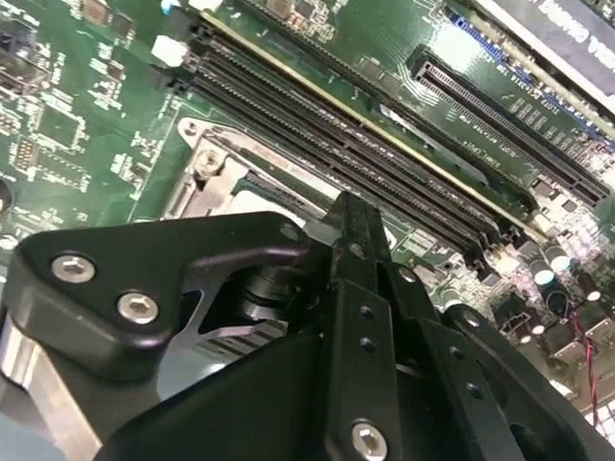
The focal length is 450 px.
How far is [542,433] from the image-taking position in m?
0.09

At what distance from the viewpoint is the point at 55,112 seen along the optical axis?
183 mm

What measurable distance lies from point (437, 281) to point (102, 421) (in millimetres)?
175

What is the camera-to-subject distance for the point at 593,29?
8.6 cm

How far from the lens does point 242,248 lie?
97mm

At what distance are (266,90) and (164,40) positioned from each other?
0.04m

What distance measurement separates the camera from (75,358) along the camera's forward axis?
6.8 cm

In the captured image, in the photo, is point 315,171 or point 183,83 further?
point 315,171

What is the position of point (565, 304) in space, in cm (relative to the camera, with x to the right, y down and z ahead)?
(11.5, 3.3, 19.6)

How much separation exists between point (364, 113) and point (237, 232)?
88 mm

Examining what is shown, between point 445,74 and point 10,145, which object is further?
point 10,145

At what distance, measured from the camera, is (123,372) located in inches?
2.68

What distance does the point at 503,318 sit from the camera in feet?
0.71

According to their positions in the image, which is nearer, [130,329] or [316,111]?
[130,329]

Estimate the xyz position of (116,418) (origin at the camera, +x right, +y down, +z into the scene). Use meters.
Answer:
(-0.027, 0.027, 0.064)

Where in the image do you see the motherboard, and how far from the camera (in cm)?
(63, 120), 18.5 cm

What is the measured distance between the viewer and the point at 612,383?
0.644 ft

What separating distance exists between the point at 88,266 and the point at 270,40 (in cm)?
11.3
